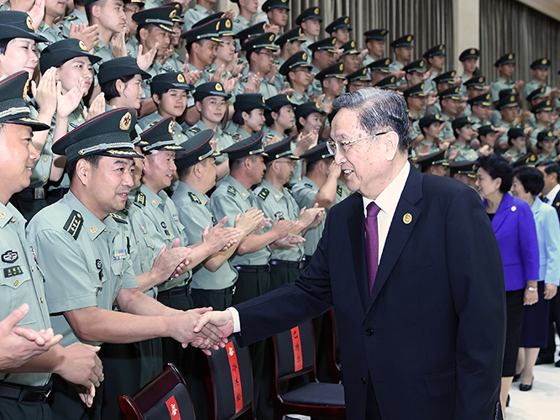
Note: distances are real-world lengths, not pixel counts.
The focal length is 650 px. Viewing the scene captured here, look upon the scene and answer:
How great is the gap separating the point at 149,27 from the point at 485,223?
367cm

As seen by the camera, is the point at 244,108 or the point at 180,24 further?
the point at 180,24

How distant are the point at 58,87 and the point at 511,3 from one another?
12675 millimetres

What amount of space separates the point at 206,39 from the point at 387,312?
401 centimetres

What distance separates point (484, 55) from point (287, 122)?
865 centimetres

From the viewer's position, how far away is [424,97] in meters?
7.72

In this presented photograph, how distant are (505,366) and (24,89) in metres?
3.01

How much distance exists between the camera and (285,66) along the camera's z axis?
21.6 ft

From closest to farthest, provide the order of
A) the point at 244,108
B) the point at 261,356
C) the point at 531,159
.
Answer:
1. the point at 261,356
2. the point at 244,108
3. the point at 531,159

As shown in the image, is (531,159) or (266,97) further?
(531,159)

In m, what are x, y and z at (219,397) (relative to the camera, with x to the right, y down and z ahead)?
(-0.24, 0.74, 2.56)

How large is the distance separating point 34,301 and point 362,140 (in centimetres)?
108

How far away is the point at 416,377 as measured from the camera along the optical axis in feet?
5.95

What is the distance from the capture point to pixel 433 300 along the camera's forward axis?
1.82 meters

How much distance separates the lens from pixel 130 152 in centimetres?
244

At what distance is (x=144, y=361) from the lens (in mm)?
2683

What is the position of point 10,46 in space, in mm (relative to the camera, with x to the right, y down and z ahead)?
(-1174, -712, 2767)

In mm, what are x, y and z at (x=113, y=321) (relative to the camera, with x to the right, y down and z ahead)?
(-575, 385, 2217)

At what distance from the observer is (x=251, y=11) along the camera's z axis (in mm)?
7193

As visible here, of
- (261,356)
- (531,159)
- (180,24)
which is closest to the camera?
(261,356)

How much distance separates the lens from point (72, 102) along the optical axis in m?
2.83

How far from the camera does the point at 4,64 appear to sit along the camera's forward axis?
2771 mm

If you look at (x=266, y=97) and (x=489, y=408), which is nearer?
(x=489, y=408)
